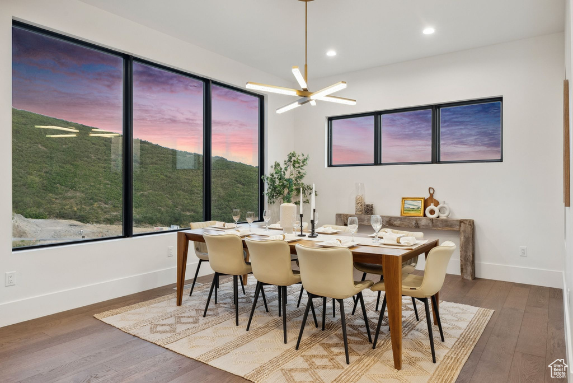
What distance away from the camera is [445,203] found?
500cm

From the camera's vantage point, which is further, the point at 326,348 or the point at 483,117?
the point at 483,117

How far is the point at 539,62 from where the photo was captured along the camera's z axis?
437cm

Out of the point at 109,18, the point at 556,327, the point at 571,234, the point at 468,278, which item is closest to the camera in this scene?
the point at 571,234

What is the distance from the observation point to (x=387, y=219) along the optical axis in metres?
5.21

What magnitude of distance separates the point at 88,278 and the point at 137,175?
1.24 metres

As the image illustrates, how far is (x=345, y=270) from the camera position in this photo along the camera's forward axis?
7.82 feet

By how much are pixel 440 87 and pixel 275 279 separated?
3823mm

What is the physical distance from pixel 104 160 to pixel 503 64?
4.95m

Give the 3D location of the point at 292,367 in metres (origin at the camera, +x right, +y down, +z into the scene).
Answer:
(0.04, 1.13, 2.31)

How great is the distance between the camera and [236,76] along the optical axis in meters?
5.40

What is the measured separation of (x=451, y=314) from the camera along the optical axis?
329 centimetres

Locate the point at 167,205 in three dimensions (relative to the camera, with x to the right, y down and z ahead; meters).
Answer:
(-1.50, 0.17, 4.54)

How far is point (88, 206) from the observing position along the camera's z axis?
375 cm

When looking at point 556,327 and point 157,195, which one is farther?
point 157,195

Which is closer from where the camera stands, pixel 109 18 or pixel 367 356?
pixel 367 356

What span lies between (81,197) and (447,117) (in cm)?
472

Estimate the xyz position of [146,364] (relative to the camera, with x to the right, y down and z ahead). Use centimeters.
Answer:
(-92, 114, 237)

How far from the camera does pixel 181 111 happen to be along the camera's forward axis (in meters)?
4.75

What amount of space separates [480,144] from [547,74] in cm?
107

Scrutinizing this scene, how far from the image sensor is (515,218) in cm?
452

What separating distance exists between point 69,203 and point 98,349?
64.8 inches

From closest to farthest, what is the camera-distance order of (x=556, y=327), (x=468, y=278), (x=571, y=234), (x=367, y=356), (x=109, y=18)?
(x=571, y=234) < (x=367, y=356) < (x=556, y=327) < (x=109, y=18) < (x=468, y=278)
